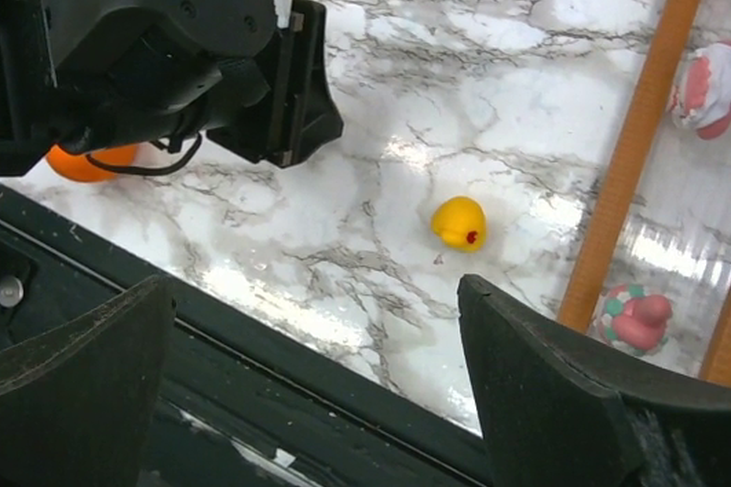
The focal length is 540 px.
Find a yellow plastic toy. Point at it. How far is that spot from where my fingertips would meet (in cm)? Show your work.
Where the fingertips would meet: pixel (313, 289), depth ~ 14.9 cm
Yellow plastic toy: pixel (459, 222), depth ~ 36.6 cm
Ahead = object depth - fingertip depth = 36.6 - 14.9 = 21.7 cm
Right of the fingertips ~ 9.0 cm
Down from the fingertips ~ -1.6 cm
Total distance = sqrt(ahead**2 + right**2 + down**2) = sqrt(21.7**2 + 9.0**2 + (-1.6)**2) = 23.5 cm
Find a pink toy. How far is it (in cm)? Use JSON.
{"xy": [715, 91], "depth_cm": 31.2}
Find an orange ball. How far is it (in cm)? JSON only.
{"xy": [73, 167], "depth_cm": 44.0}
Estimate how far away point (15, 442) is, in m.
0.076
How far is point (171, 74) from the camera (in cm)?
20.6
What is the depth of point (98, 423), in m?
0.102
